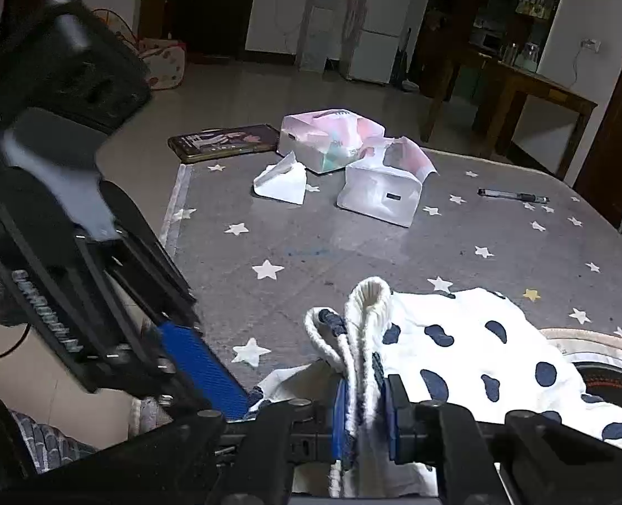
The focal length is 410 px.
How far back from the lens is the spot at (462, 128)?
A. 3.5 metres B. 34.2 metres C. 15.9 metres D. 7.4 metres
A
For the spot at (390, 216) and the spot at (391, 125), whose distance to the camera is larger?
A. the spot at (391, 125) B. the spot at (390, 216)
A
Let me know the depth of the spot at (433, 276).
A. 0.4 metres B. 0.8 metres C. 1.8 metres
A
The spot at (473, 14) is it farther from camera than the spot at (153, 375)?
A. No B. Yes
B
